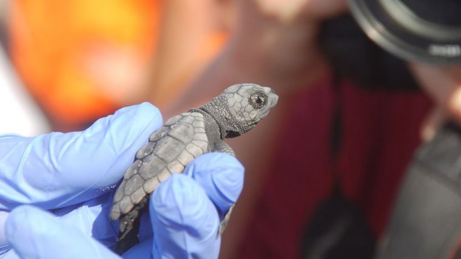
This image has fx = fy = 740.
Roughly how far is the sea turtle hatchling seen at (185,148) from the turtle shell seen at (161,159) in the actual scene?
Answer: about 0.3 in
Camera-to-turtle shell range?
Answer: about 8.3 in
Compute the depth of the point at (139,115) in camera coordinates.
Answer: about 8.9 in
